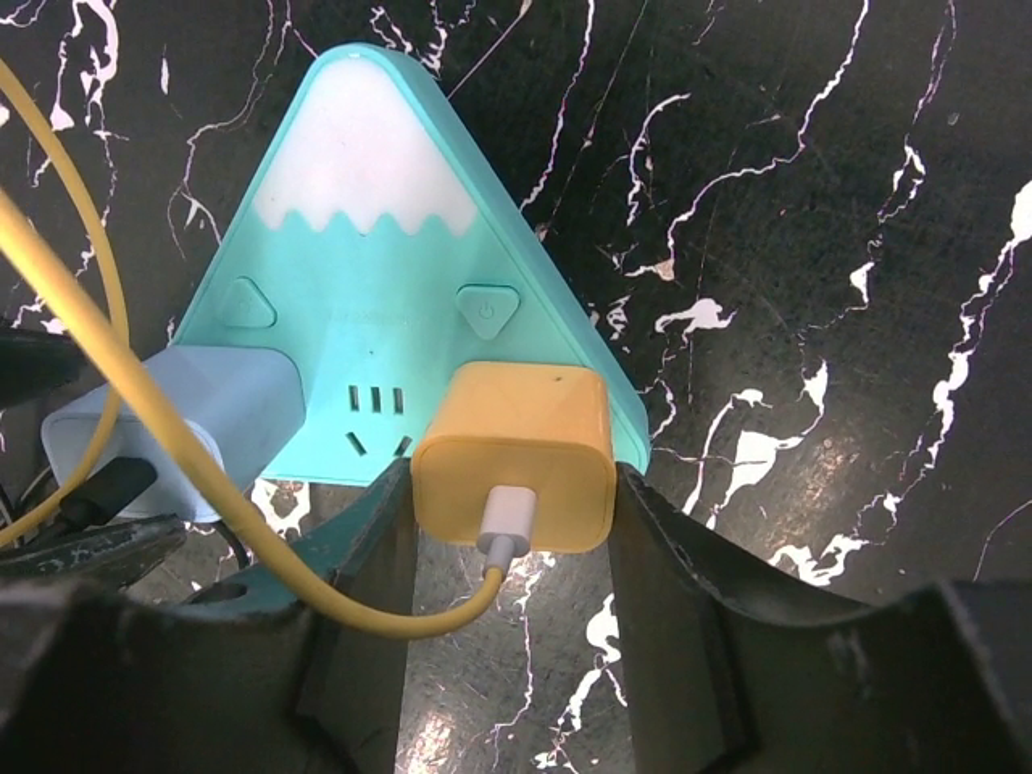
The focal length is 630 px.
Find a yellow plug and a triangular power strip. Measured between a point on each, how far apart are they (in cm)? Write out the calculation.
Yellow plug: pixel (513, 423), depth ≈ 13.2 cm
Triangular power strip: pixel (378, 258), depth ≈ 15.7 cm
Difference in the image plane ≈ 5.2 cm
Depth difference = 15.7 − 13.2 = 2.5 cm
Straight-line distance = √(difference in the image plane² + depth difference²) = √(5.2² + 2.5²) = 5.8 cm
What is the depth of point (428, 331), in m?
0.16
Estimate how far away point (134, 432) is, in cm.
13.6
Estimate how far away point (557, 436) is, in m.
0.13
